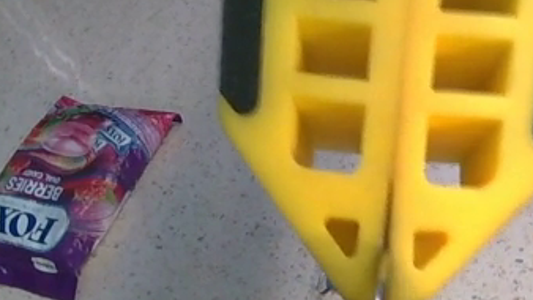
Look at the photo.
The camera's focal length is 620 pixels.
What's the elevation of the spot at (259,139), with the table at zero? 269 millimeters
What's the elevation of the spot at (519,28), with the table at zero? 272 millimeters
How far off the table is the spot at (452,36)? 273 millimeters
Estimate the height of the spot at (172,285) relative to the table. 0 millimeters
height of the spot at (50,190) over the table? 28 millimeters
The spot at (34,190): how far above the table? 30 millimeters
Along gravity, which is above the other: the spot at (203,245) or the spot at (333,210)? The spot at (333,210)
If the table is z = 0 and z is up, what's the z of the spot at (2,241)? 23 millimeters
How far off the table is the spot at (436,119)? 265 millimeters
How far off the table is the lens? 329 millimeters
